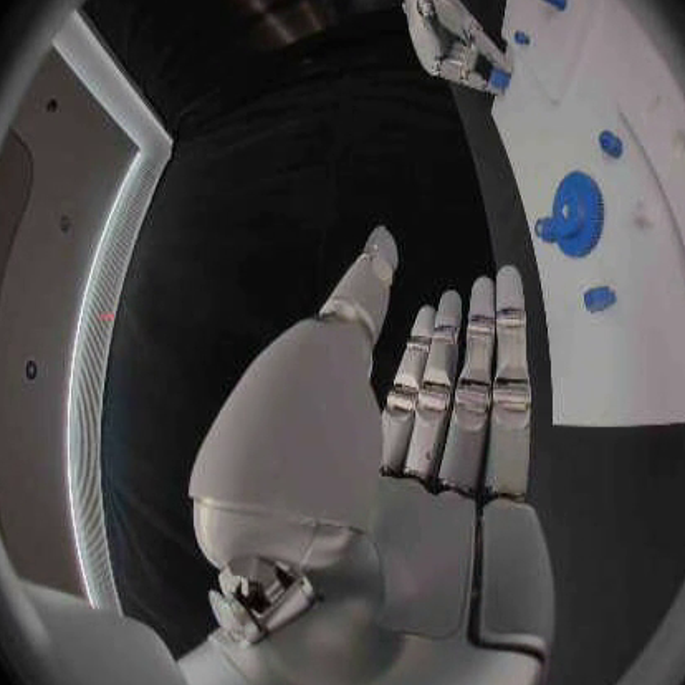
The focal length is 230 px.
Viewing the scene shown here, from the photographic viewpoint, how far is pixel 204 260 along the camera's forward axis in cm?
77.4

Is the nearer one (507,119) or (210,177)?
(507,119)

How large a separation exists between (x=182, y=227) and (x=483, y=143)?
1.16 metres

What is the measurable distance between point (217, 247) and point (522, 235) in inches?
36.61

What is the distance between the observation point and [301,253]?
0.70m

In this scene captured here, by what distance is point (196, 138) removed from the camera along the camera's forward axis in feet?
3.64

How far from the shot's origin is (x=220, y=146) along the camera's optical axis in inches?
39.17

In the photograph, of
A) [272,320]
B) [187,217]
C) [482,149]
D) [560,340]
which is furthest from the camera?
[187,217]

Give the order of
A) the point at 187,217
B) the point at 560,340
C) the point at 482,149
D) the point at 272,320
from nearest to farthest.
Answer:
the point at 560,340
the point at 482,149
the point at 272,320
the point at 187,217

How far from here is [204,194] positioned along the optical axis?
2.964 feet

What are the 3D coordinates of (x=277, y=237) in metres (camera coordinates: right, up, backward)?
(-0.228, 0.290, -0.737)

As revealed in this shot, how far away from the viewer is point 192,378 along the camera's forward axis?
627 millimetres

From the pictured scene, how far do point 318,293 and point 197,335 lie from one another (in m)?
0.42

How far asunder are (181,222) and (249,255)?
0.51m

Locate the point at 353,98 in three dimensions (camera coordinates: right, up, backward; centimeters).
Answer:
(3.6, 94.7, -85.5)

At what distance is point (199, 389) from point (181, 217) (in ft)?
2.45

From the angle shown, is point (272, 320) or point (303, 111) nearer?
point (272, 320)

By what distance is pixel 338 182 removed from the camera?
2.430ft

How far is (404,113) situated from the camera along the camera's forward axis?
0.77 meters

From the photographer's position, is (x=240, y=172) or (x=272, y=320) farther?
(x=240, y=172)

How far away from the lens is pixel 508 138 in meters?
0.22

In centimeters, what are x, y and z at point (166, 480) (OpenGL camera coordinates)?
(-58.1, -35.5, -55.9)

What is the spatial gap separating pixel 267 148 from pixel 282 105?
0.32 m
